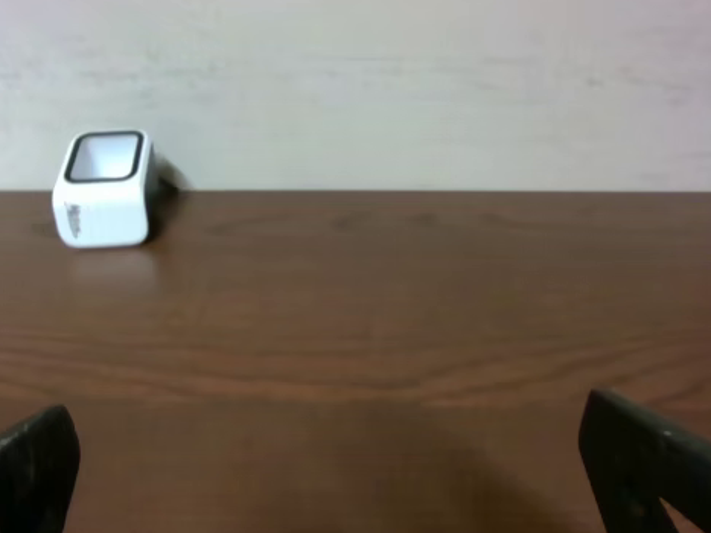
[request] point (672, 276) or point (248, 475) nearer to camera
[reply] Point (248, 475)
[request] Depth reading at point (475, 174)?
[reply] Approximately 60.1 cm
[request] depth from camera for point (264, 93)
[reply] Approximately 54.3 cm
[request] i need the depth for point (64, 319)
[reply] Approximately 37.9 cm
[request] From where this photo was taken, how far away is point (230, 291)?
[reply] Approximately 41.9 cm
